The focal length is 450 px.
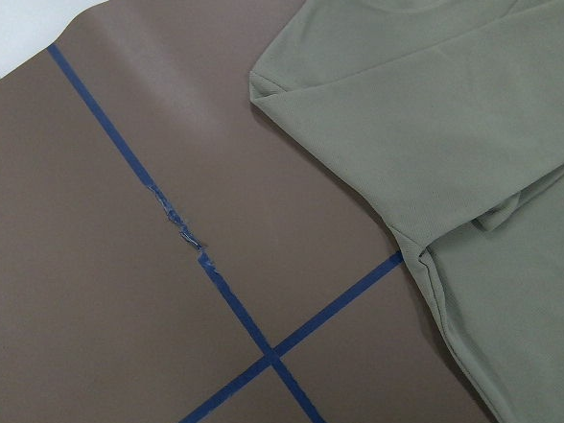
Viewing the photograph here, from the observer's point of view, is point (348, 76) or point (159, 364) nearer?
point (159, 364)

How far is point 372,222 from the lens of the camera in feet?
1.379

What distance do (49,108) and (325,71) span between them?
289 millimetres

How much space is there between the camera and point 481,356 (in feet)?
1.281

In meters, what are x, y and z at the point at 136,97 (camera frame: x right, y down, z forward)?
(-0.150, -0.118, 0.459)

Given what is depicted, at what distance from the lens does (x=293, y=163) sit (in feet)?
1.431

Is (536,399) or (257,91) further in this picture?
(257,91)

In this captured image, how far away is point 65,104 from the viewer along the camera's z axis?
1.517 ft

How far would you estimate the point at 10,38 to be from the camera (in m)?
0.600

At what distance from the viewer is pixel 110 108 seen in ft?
1.503

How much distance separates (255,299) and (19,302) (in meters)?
0.227

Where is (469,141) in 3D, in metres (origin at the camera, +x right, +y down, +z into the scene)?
(0.179, -0.067, 0.426)

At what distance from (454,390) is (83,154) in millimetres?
414

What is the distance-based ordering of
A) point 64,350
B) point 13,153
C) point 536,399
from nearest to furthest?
point 536,399 < point 64,350 < point 13,153

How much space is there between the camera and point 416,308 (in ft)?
1.326

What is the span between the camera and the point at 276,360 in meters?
0.402

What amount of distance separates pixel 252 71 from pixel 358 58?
108 millimetres

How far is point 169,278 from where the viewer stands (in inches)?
16.57

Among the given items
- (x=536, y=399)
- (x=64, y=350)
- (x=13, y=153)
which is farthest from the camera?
(x=13, y=153)

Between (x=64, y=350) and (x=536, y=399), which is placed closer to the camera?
(x=536, y=399)

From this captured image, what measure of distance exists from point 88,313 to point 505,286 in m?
0.384

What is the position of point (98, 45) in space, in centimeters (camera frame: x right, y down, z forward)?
(-19.6, -17.7, 47.3)

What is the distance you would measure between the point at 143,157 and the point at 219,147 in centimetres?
7.7
